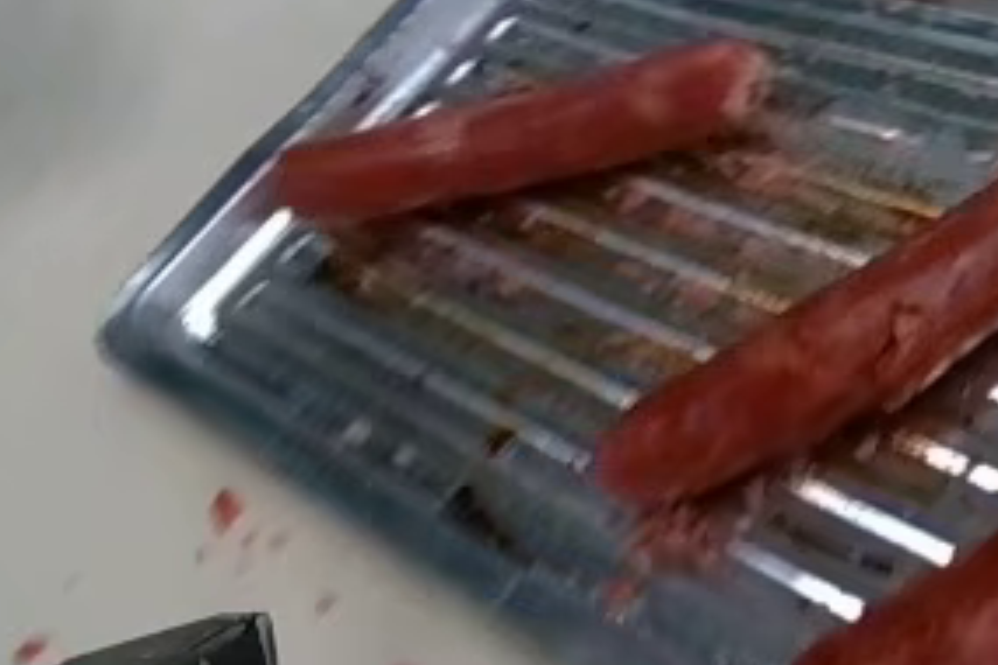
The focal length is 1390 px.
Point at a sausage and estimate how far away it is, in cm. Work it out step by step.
Location: (859, 348)
Edges: (855, 271), (926, 387)
Size in pixels = sqrt((926 - 855)**2 + (387 - 271)**2) = 136 px
Actual size ~ 2.0 cm
Distance = focal length * actual size / size in pixels = 1390 * 2.0 / 136 = 20.4 cm
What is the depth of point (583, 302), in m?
0.24
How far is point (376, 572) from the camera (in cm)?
24.1
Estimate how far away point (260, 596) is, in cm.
24.7
